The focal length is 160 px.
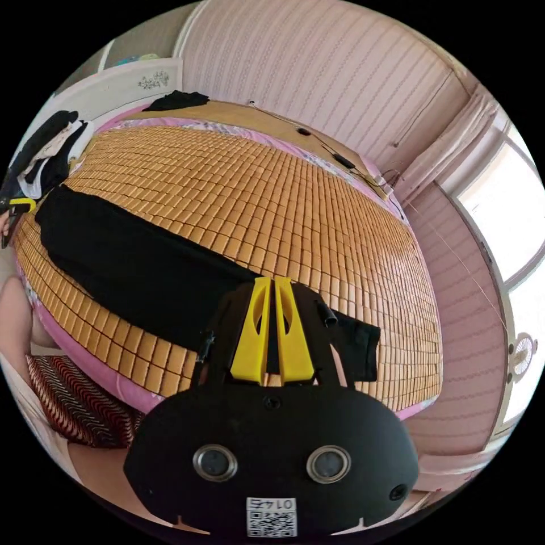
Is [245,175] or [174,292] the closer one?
[174,292]

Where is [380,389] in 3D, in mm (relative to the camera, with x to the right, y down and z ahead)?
(243, 255, 259)

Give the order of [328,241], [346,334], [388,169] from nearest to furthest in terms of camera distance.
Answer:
[346,334] < [328,241] < [388,169]

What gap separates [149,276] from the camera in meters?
0.221

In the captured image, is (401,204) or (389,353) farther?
(401,204)

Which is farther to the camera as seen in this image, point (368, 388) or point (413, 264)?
point (413, 264)

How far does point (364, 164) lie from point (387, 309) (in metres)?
1.377

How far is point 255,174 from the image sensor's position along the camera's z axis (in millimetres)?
435

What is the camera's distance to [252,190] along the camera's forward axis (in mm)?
394

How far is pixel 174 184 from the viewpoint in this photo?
0.332 m

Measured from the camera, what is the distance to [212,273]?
0.853 ft

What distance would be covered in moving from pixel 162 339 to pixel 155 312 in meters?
0.043

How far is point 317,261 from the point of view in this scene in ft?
1.151

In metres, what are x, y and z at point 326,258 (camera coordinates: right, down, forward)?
(0.127, -0.044, 0.368)

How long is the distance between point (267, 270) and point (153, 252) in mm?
217

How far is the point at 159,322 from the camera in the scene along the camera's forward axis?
0.661 ft

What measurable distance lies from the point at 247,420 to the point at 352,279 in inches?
15.32

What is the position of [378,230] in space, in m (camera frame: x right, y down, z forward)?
(0.427, -0.188, 0.549)

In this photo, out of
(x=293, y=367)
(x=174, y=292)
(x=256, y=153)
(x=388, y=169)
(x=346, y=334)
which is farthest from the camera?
(x=388, y=169)

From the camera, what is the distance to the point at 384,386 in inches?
10.42

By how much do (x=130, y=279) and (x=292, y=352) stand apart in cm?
29.0

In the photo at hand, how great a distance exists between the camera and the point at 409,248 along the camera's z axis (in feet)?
2.016

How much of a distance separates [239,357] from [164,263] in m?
0.255
